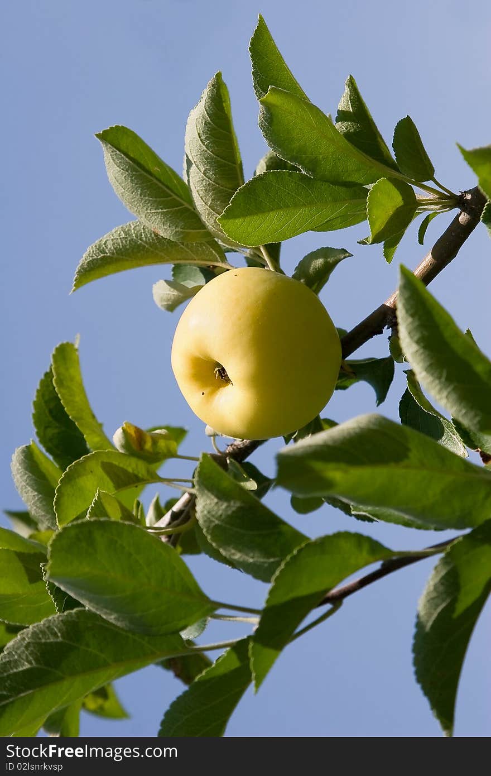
Looking at the thin stem near 316,621 and the yellow apple near 255,354, the one further back is the yellow apple.
Depth comparison of pixel 383,499 and pixel 276,209: the farther is pixel 276,209.
The Euclidean distance from pixel 476,554 to the brown twig near 423,268 measures 159 mm.
Seen from the camera, pixel 476,554 lies at a depth of 357 mm.
The direct distance between the yellow apple near 255,354 and the thin stem near 316,621 works out to 119 mm.
The shaded leaf near 212,155 has a depth from the camera of 486 mm.
The estimated depth of the brown twig near 423,268 from the camera is 475 mm.
The distance of pixel 383,499 from the shaded leaf near 212,155 is about 206 mm.
